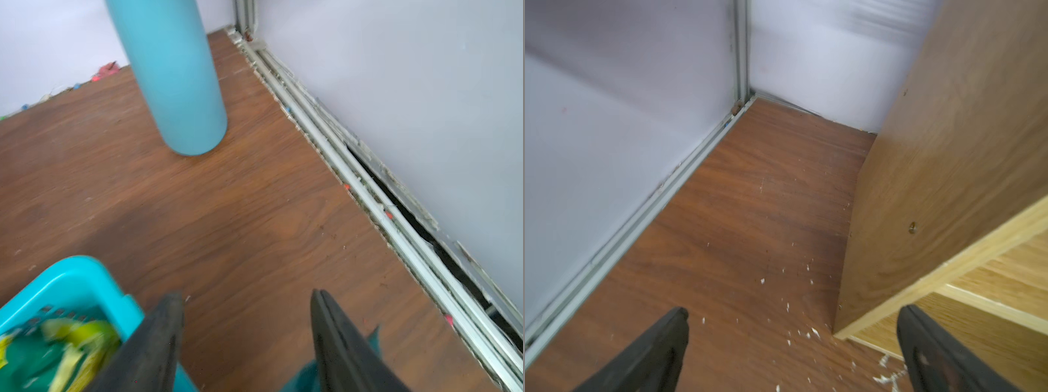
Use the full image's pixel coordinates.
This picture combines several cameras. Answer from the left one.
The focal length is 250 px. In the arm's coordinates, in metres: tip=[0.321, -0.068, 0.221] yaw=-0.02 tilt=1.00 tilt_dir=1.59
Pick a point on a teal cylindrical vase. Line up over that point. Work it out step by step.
Teal cylindrical vase: at (168, 63)
Spot straight below the gripper: (256, 319)
Gap right in the picture ≈ -0.080 m
Gap up in the picture ≈ 0.205 m
Picture right, in the arm's axes = (cos(yaw), sin(yaw)) = (cos(-0.02), sin(-0.02)) = (1.000, -0.020)
Picture up, in the arm's axes = (-sin(yaw), cos(yaw)) = (0.020, 1.000)
Move = gap right * picture right + gap up * picture up = -0.080 * (1.000, -0.020) + 0.205 * (0.020, 1.000) = (-0.076, 0.207) m
Goal = tip + move = (0.321, -0.068) + (-0.076, 0.207) = (0.245, 0.139) m
Length of the move = sqrt((-0.076)^2 + 0.207^2) = 0.221 m
Already lined up (within 0.02 m)? 0.221 >= 0.02, so no
